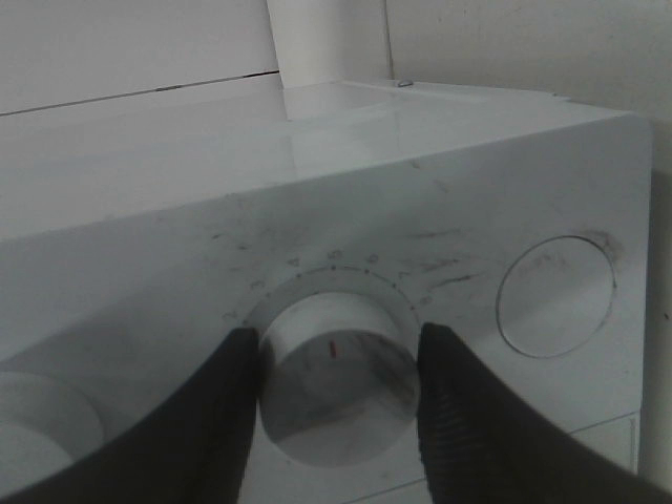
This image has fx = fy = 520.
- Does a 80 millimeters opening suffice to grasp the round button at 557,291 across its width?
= Yes.
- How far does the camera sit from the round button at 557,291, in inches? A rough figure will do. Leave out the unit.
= 6
